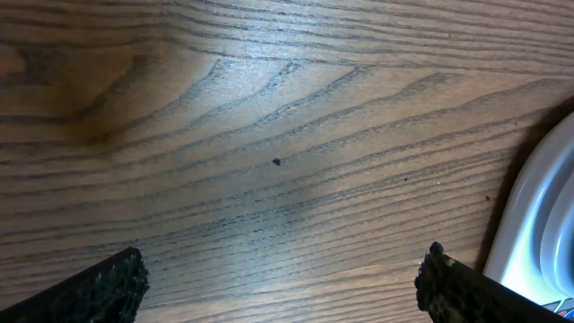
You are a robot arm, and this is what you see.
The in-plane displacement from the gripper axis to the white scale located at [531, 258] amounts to 7 in to the right and 3 in down.
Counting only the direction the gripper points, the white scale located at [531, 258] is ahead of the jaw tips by 3 in.
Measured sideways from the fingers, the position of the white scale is 7 in to the right.
